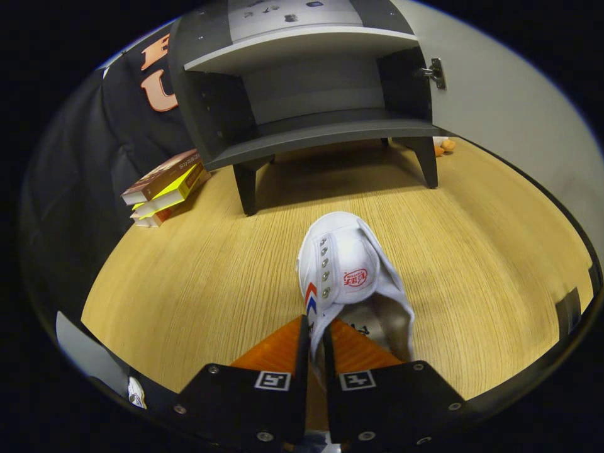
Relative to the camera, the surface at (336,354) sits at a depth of 8.8 centimeters.
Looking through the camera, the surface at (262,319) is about 19.9 centimeters away.
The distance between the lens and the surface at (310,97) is 41.0 centimeters.
